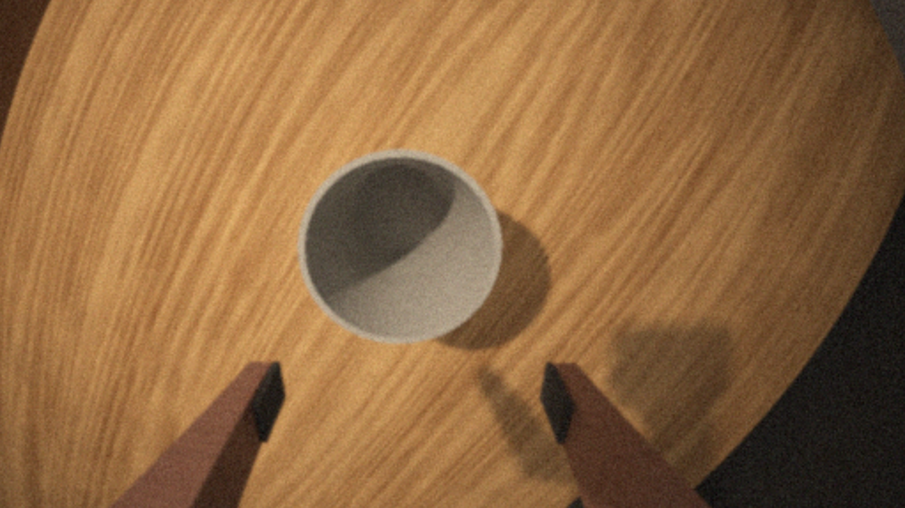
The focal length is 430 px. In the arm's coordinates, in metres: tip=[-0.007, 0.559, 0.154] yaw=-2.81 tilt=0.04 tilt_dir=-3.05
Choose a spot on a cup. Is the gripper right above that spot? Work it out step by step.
Cup: pixel (399, 246)
Spot straight below the gripper: (402, 225)
Error right in the image ≈ -0.002 m
Error up in the image ≈ -0.014 m
Image right, in the arm's axes = (cos(yaw), sin(yaw)) = (cos(-2.81), sin(-2.81)) = (-0.946, -0.326)
Image up, in the arm's axes = (-sin(yaw), cos(yaw)) = (0.326, -0.946)
Move = error right · image right + error up · image up = -0.002 · (-0.946, -0.326) + (-0.014) · (0.326, -0.946) = (-0.003, 0.014) m
Target = tip + move = (-0.007, 0.559) + (-0.003, 0.014) = (-0.010, 0.573) m
Length of the move = √((-0.003)² + 0.014²) = 0.014 m
Lined up (within 0.02 m)? 0.014 < 0.02, so yes
